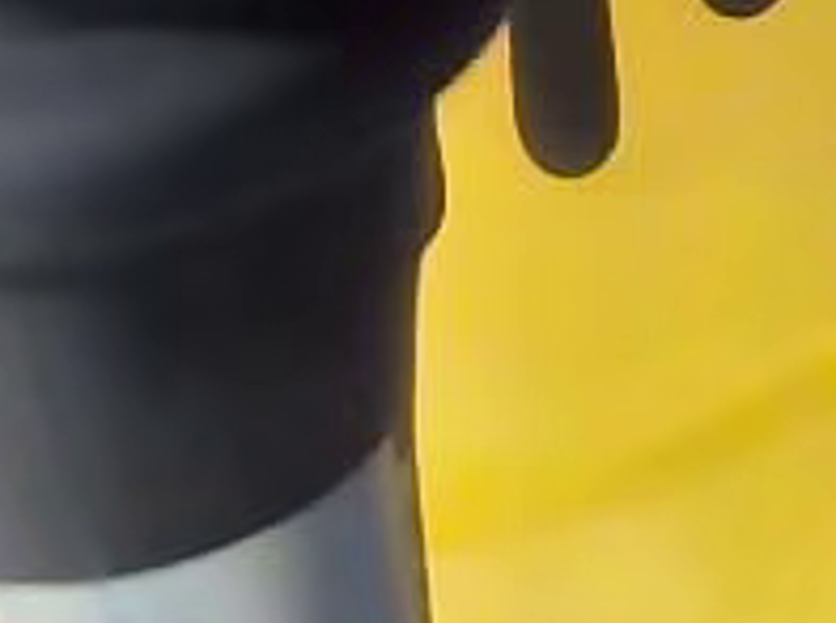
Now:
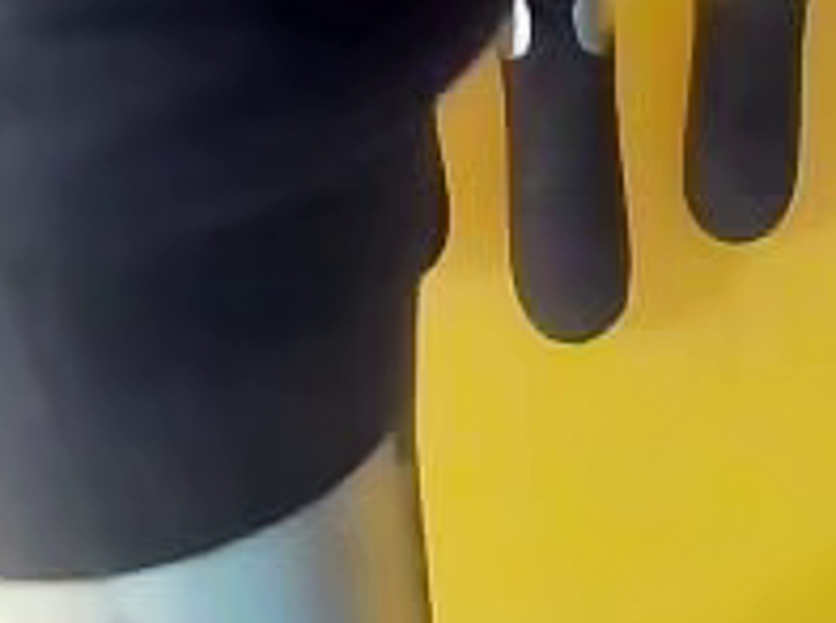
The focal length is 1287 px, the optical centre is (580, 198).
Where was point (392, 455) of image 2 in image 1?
on the gripper
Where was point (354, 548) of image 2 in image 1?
on the gripper
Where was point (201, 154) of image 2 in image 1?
on the gripper
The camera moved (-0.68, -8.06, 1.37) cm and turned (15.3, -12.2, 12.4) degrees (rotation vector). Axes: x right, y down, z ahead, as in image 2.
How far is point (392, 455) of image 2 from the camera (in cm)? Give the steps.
Match in image 1: it moves with the camera, so can't triangulate
Depth ≈ 6.5 cm
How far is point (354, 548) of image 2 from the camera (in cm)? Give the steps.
Match in image 1: it moves with the camera, so can't triangulate
Depth ≈ 6.4 cm
